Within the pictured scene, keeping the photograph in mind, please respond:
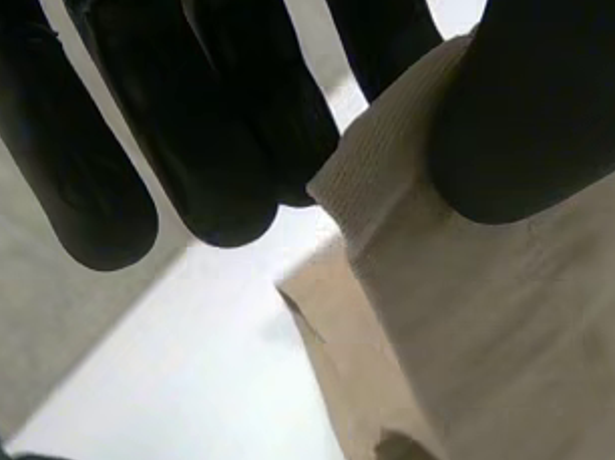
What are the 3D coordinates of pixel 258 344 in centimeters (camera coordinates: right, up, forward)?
(-3.5, -8.1, 55.5)

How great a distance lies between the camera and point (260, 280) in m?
0.63

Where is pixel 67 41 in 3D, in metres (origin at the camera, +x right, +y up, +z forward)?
(-0.219, 0.172, 0.725)

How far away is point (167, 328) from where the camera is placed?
2.234 feet

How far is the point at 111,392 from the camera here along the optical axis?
66.0cm

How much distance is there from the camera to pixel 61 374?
2.468 feet

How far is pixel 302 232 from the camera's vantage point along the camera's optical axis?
645mm

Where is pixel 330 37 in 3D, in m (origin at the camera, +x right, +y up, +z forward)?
(0.025, 0.208, 0.858)

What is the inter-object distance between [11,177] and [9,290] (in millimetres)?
103

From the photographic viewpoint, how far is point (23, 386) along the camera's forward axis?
0.74 meters

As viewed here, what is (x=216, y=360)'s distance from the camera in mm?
581

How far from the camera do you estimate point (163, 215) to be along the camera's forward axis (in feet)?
2.59

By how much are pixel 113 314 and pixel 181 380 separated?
0.676ft

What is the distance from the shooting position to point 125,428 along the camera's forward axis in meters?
0.59
